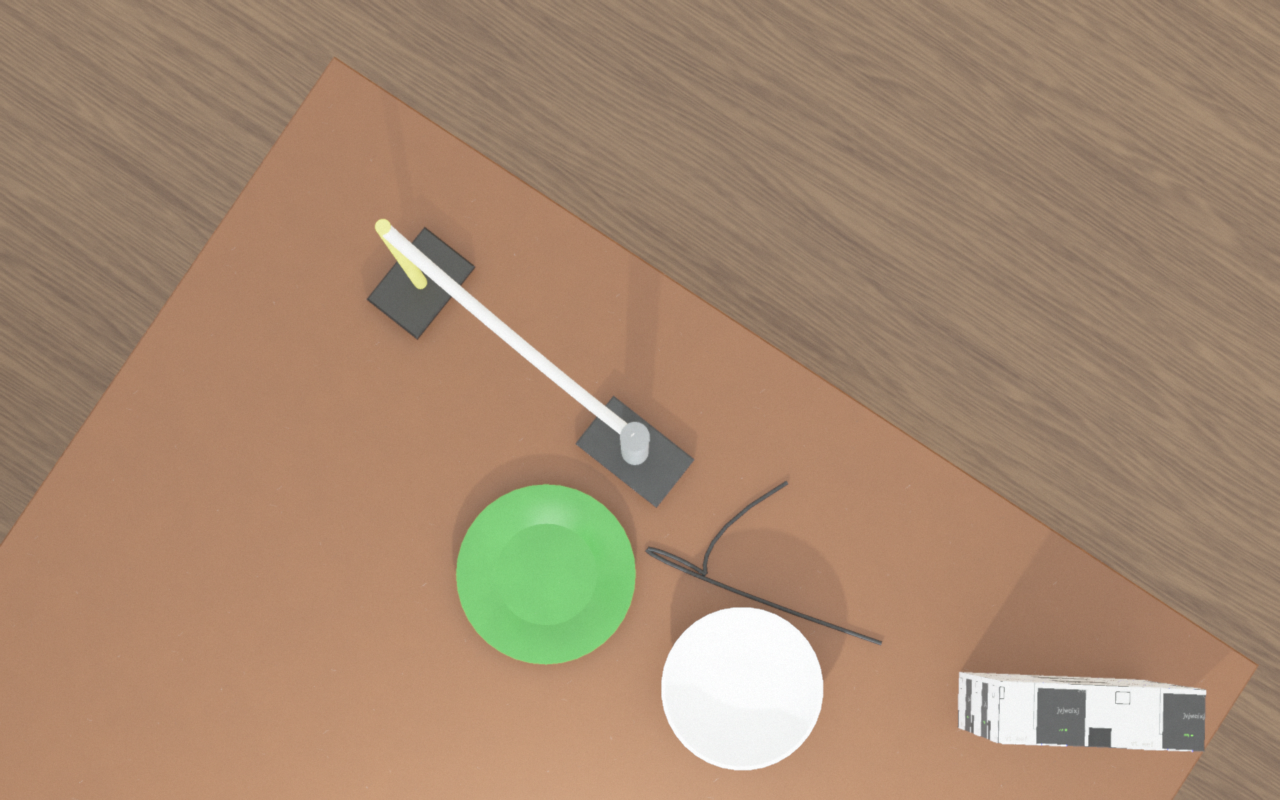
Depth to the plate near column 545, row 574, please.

260 cm.

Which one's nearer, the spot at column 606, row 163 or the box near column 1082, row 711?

The box near column 1082, row 711.

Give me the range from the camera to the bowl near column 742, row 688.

259 cm.

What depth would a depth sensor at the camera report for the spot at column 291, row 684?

259 cm.

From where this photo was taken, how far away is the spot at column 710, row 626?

257 cm.

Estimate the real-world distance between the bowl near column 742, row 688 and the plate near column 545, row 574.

24 cm.

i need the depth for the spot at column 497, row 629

258 cm.

